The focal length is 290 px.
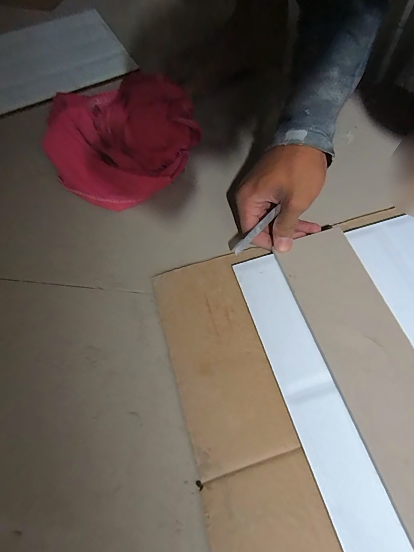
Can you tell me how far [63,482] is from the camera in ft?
0.84

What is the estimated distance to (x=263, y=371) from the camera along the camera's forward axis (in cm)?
29.0

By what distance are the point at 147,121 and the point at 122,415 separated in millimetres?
342

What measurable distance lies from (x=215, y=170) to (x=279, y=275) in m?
0.19

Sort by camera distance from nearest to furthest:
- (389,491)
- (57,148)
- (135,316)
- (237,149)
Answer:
(389,491), (135,316), (57,148), (237,149)

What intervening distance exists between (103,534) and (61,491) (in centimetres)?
4.9

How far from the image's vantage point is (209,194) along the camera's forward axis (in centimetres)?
41.0

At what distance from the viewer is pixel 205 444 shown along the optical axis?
0.27 meters

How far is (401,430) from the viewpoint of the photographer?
0.839 ft

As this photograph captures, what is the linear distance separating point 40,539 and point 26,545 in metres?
0.01

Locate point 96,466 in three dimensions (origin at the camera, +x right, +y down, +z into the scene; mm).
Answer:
(-99, 170, 261)

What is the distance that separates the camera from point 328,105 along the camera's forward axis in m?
0.28

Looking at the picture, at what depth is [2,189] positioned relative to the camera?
0.46m

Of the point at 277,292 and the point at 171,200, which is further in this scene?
the point at 171,200

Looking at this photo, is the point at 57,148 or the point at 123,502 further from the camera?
the point at 57,148

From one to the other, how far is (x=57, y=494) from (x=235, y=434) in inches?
6.39

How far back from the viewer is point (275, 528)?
0.782 ft

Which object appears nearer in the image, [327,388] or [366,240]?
[327,388]

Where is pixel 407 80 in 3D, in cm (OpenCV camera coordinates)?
(33.0, -32.1, 48.0)

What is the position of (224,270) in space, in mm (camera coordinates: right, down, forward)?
(21, -6, 343)

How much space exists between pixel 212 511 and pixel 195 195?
352 millimetres

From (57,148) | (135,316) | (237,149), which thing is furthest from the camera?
(237,149)

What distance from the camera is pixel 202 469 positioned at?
0.26 meters
